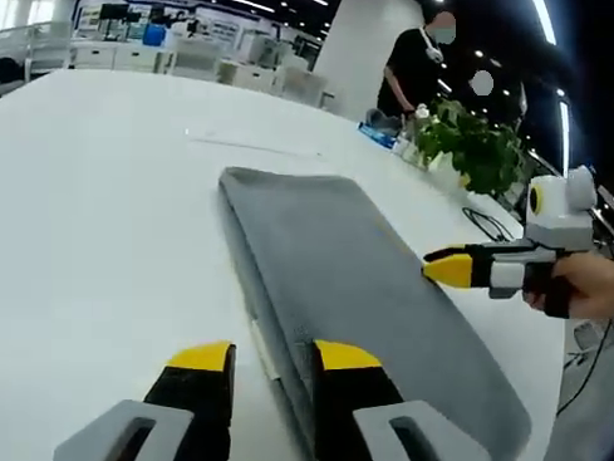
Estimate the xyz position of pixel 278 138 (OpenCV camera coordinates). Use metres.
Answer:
(-0.052, -0.171, 0.475)

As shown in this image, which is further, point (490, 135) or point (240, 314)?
point (490, 135)

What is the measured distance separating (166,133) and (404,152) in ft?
2.491

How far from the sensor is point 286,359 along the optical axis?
131mm

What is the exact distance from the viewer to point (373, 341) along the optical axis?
0.141 m

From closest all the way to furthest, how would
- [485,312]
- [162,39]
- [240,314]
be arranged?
[240,314] → [485,312] → [162,39]

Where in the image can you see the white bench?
(54,219)

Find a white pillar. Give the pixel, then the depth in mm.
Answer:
(362,43), 2756 mm

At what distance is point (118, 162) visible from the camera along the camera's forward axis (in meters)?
0.223

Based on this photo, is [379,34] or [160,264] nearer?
[160,264]

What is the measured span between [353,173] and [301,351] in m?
0.392

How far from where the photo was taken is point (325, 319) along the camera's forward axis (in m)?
0.142

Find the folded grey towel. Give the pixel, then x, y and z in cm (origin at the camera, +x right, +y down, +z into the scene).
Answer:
(355,282), at (3.4, 3.5, 17.7)

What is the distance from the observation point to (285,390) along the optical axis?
0.397 ft

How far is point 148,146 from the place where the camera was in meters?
0.274

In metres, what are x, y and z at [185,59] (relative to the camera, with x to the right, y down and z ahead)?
(-1.127, -1.628, 1.955)

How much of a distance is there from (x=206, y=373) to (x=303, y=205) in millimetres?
169

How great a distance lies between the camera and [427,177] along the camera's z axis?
783 millimetres

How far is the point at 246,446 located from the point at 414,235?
34.0 centimetres

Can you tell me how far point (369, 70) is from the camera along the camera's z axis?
273.2 centimetres
